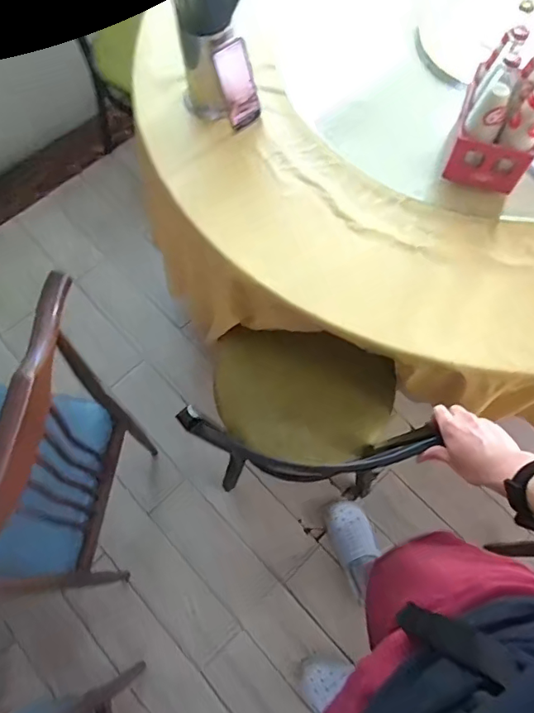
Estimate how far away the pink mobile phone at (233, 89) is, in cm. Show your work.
Edge pixels: (226, 43), (249, 125)
Actual size parallel to the image plane ≈ 16.4 cm
Size in pixels = sqrt((249 - 226)^2 + (125 - 43)^2) = 85 px
Focal length ≈ 500 px
Distance = focal length * actual size / size in pixels = 500 * 16.4 / 85 = 96.5 cm
